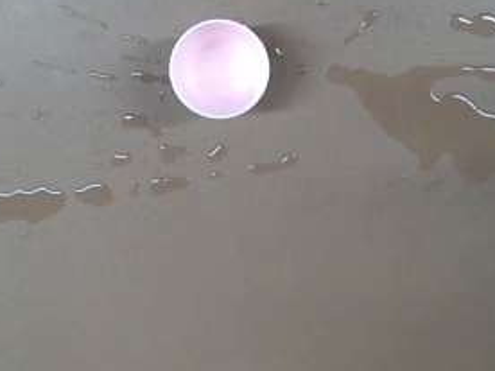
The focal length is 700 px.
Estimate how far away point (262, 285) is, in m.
0.658
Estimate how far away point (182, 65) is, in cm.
56.2
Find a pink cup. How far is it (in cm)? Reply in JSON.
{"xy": [219, 63], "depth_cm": 59.7}
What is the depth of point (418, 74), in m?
0.617
